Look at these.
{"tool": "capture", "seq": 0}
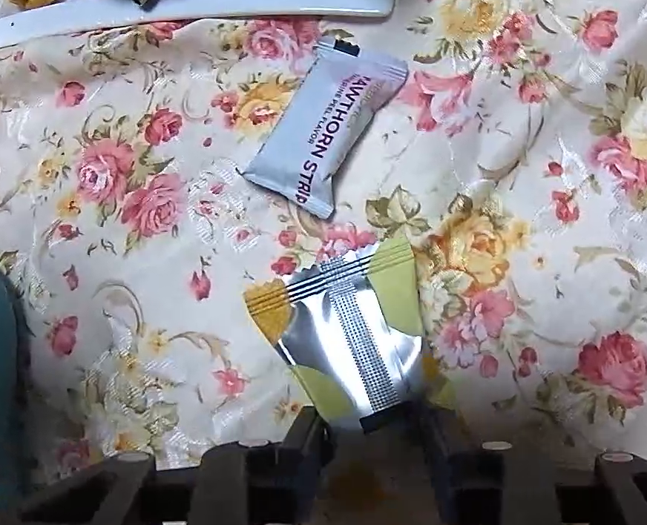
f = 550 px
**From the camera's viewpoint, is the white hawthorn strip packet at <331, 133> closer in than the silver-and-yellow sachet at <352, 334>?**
Nope

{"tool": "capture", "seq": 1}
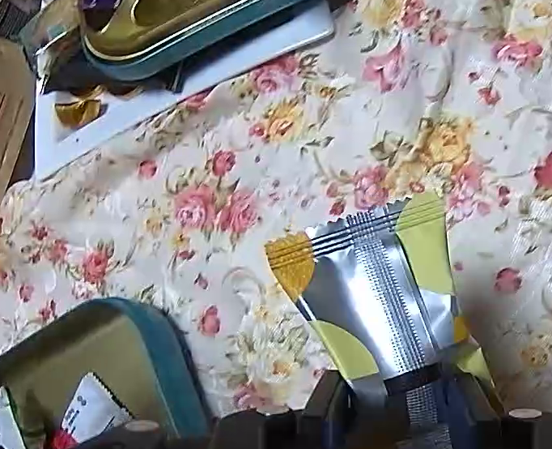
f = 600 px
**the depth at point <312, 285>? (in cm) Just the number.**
14.6

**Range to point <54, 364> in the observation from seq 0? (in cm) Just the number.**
19.1

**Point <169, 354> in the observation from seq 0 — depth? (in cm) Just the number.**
18.2

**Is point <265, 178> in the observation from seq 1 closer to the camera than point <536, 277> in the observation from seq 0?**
Nope

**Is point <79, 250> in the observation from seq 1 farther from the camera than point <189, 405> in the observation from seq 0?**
Yep

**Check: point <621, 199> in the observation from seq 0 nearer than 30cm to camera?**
Yep

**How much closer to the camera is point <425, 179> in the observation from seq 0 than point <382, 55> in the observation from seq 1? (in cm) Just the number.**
12.6

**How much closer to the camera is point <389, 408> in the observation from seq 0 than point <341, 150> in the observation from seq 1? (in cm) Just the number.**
16.8

